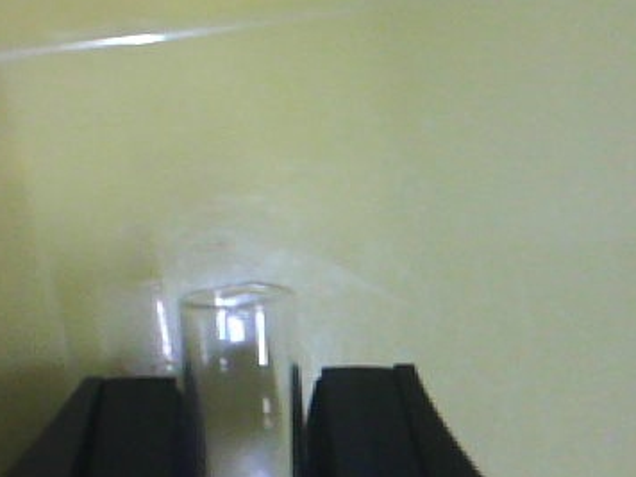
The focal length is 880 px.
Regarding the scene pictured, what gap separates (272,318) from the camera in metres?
0.126

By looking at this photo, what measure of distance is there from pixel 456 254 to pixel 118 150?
6.9 cm

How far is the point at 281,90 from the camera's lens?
0.159 m

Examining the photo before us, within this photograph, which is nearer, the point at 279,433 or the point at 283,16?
the point at 279,433

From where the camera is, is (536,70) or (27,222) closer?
(27,222)

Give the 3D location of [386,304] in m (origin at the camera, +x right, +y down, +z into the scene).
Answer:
(0.013, 0.012, 0.167)

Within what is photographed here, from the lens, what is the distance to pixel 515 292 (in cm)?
18.0

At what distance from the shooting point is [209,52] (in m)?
0.152

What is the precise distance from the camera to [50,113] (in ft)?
0.461

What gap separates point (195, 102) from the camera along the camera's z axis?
0.151m

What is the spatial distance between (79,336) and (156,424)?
0.048 metres

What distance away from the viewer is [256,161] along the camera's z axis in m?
0.156

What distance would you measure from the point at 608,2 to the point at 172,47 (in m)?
0.097

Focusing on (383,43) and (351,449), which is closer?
(351,449)

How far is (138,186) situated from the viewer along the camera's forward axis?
147 millimetres

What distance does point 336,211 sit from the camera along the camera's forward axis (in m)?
0.163

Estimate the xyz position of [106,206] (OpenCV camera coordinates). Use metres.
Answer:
(-0.035, -0.005, 0.144)

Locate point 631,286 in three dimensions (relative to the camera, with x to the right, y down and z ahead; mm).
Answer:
(66, 10, 192)

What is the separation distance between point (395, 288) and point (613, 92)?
0.067 m

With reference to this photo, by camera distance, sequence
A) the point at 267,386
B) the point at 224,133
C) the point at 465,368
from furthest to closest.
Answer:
1. the point at 465,368
2. the point at 224,133
3. the point at 267,386

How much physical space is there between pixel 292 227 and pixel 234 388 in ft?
0.155

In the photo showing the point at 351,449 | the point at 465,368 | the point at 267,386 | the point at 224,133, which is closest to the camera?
the point at 351,449

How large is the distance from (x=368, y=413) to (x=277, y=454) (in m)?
0.018
